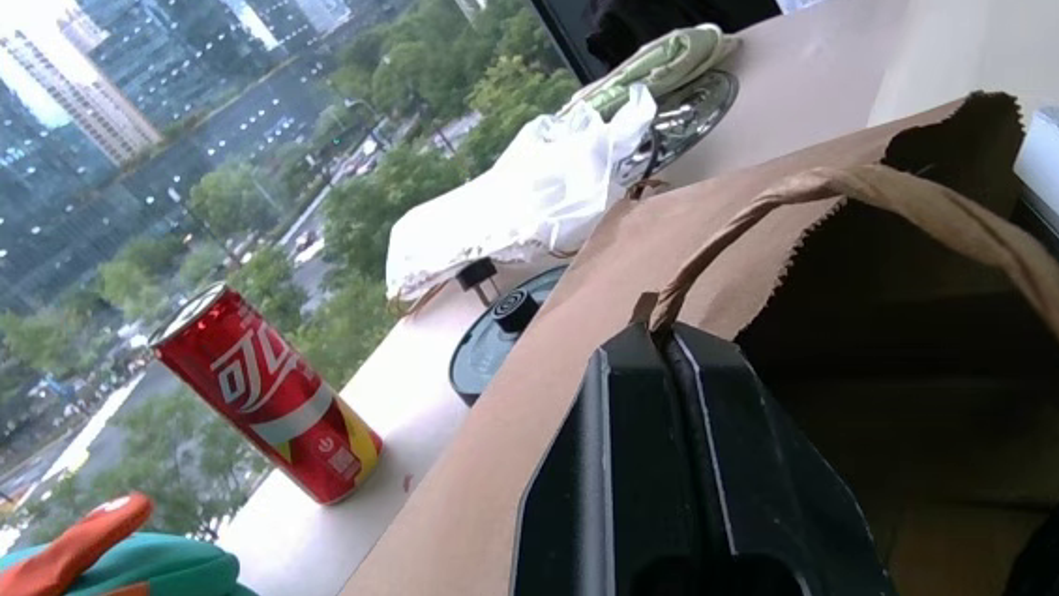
- the red can seen at (x=218, y=345) width (real): 0.05 meters
- the red can seen at (x=218, y=345) length estimate: 0.15 meters
- depth reading for the red can seen at (x=218, y=345): 0.42 meters
